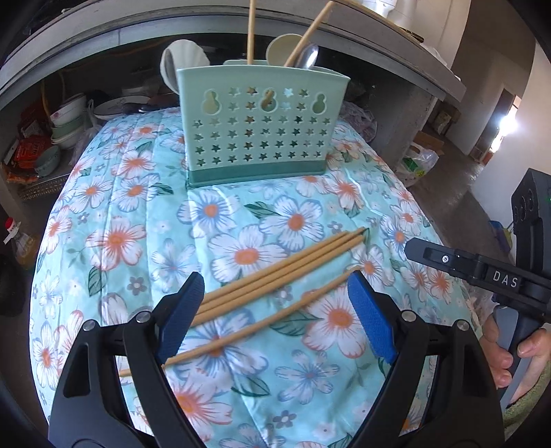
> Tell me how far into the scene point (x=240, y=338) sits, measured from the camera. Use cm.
The camera is 14.0 cm from point (x=240, y=338).
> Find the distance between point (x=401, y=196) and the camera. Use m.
0.314 m or so.
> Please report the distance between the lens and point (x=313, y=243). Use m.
Maybe 0.207 m.
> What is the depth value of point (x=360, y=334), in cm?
It's about 15.2 cm away.
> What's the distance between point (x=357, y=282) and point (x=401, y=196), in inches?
About 11.0 in.
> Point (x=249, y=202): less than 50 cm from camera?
yes
